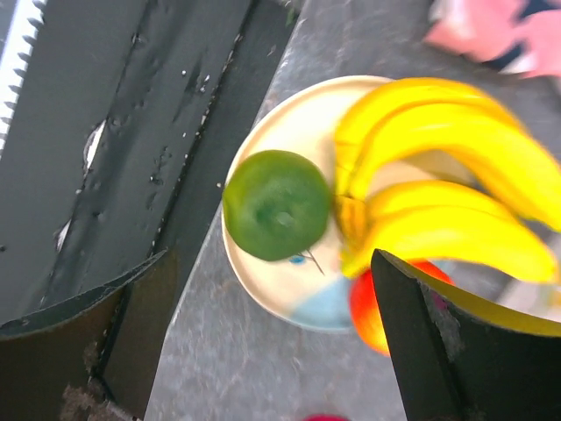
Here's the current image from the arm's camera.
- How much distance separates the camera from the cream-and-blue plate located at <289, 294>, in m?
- About 0.29 m
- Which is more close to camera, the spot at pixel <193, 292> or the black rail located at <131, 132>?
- The black rail located at <131, 132>
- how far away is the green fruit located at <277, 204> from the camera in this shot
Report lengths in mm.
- About 208 mm
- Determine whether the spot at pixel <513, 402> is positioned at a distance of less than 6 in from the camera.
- Yes
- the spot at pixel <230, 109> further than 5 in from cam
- Yes
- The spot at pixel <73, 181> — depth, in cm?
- About 24 cm
